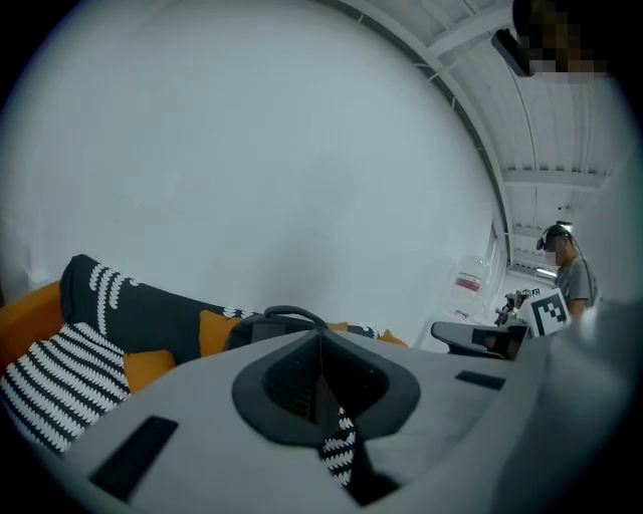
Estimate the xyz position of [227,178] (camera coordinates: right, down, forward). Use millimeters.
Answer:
(-323, -269, 436)

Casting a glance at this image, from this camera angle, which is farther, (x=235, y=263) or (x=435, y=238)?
(x=435, y=238)

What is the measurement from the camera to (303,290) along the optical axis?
61.9cm

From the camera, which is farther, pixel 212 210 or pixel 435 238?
pixel 435 238

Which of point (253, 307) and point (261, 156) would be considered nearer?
point (261, 156)

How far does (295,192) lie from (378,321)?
31.84 inches

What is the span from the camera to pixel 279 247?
552 millimetres

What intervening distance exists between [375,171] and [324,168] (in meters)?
0.269

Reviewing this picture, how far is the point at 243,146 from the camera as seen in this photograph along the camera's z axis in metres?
0.430

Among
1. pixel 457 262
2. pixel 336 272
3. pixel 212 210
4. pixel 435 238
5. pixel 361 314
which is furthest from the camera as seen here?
pixel 457 262

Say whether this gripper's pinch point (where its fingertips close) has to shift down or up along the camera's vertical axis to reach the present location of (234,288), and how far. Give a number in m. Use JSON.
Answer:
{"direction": "down", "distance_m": 0.066}

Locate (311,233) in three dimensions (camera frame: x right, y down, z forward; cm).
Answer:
(-3.9, -9.2, 58.8)

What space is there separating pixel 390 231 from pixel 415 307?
0.624 metres

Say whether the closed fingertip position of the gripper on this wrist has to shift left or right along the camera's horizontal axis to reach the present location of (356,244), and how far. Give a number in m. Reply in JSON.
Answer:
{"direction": "right", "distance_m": 0.146}

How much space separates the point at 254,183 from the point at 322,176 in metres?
0.257

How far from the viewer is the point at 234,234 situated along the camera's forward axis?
1.587 ft

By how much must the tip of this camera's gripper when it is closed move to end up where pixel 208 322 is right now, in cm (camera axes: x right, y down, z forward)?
(-35.6, 15.0, 27.0)

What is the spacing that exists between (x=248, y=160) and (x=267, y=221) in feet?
0.761

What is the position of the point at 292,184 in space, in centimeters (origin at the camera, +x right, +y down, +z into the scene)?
(-10.8, -26.9, 52.5)

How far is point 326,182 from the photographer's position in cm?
57.0

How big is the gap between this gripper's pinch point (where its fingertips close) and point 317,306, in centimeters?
57.4

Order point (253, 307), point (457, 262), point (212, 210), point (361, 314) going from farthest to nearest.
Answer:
point (457, 262)
point (361, 314)
point (253, 307)
point (212, 210)

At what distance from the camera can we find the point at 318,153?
1.758 feet

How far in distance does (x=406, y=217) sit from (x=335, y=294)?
22.83 inches

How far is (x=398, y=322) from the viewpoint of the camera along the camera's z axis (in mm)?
905

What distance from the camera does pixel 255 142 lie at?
1.448ft

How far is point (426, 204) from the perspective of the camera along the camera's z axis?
830 mm
